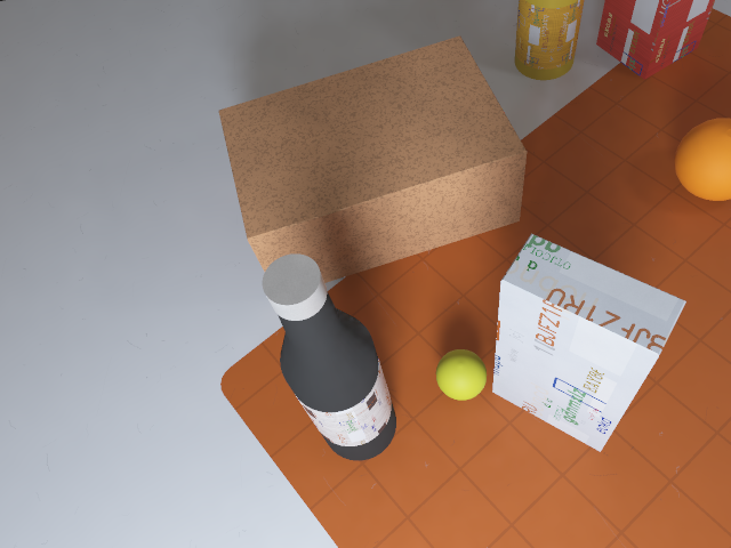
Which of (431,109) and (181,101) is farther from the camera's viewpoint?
(181,101)

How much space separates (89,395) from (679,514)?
0.482m

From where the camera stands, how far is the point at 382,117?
0.555 m

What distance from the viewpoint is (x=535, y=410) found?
492 millimetres

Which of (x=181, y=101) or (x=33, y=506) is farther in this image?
(x=181, y=101)

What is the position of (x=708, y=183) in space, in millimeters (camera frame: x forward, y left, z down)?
(541, -291, -77)

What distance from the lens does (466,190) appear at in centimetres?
53.4

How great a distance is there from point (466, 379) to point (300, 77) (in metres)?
0.426

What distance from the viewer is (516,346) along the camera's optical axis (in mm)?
421

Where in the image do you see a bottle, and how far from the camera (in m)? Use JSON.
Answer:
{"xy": [329, 361], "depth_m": 0.366}

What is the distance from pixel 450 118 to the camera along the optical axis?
1.782 feet

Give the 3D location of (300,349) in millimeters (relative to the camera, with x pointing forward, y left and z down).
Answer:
(361, 36, 43)

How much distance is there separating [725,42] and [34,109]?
0.788 meters

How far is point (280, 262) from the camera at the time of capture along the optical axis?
0.329 metres

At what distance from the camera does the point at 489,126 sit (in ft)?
1.747

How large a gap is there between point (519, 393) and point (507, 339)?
0.267 ft

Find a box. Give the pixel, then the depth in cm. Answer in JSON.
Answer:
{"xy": [376, 162], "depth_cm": 53.0}

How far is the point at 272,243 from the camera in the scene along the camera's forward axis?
0.521 metres

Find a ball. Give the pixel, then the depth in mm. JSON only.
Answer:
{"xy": [460, 375], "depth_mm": 487}
